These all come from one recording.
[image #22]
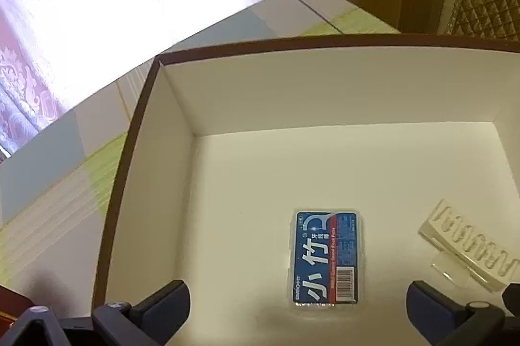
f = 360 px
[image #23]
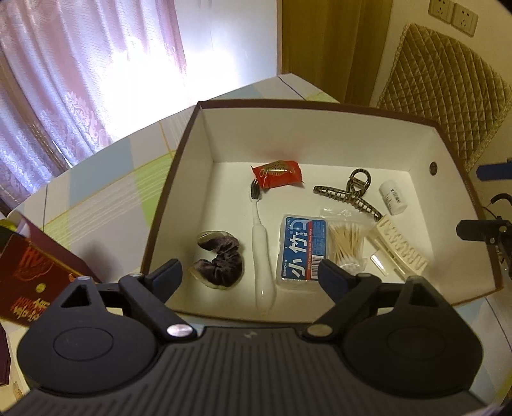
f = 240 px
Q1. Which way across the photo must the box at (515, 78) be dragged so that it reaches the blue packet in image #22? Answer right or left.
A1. left

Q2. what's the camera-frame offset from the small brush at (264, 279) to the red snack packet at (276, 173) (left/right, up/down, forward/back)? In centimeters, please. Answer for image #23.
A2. right by 2 cm, then up by 13 cm, then forward by 6 cm

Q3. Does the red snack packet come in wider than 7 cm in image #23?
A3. nope

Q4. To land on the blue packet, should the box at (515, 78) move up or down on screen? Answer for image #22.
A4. down

